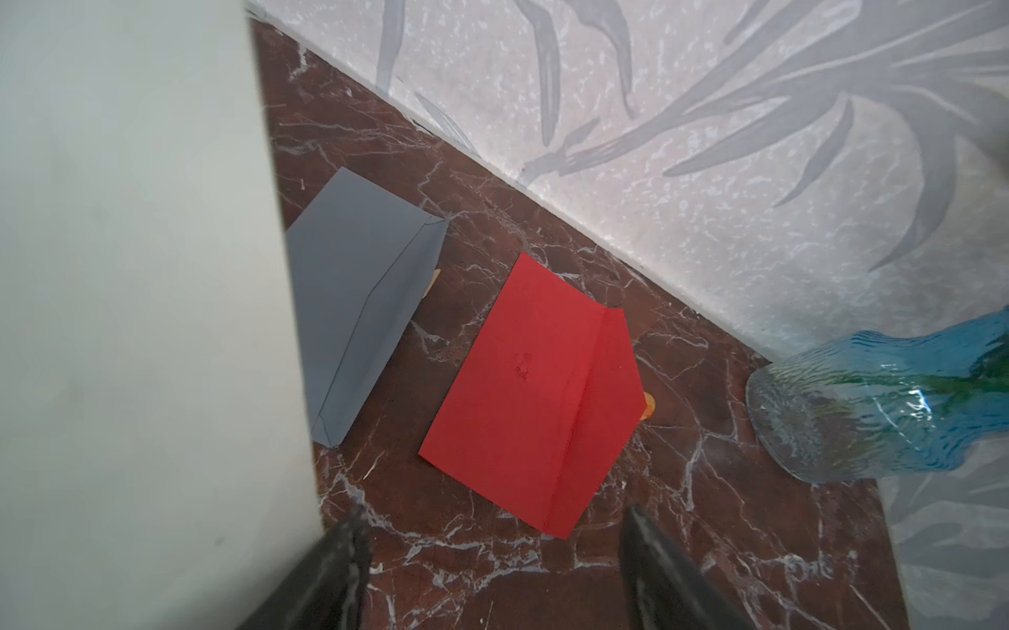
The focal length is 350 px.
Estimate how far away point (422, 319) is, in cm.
30.6
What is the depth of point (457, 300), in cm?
32.8
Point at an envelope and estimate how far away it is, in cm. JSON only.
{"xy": [541, 410], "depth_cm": 30.8}
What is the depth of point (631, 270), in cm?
43.8
